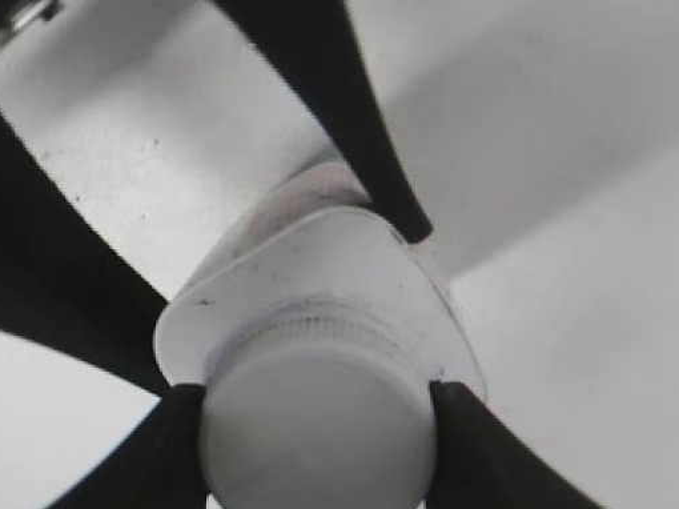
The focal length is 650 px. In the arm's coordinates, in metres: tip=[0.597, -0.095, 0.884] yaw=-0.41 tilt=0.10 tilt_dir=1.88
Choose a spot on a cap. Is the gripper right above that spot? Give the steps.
Cap: pixel (316, 447)
Going straight down, the gripper lands at: (319, 432)
Gap right in the picture ≈ 0.001 m
Gap up in the picture ≈ 0.009 m (measured in the arm's xy plane; from this camera angle, the point appears below the landing spot)
Picture right, in the arm's axes = (cos(yaw), sin(yaw)) = (cos(-0.41), sin(-0.41)) = (0.917, -0.399)
Picture up, in the arm's axes = (-sin(yaw), cos(yaw)) = (0.399, 0.917)
Move = gap right × picture right + gap up × picture up = 0.001 × (0.917, -0.399) + 0.009 × (0.399, 0.917) = (0.005, 0.008) m
New position = tip + move = (0.597, -0.095) + (0.005, 0.008) = (0.602, -0.087) m
Distance to move = √(0.005² + 0.008²) = 0.009 m
Lined up (within 0.02 m)? 0.009 < 0.02, so yes
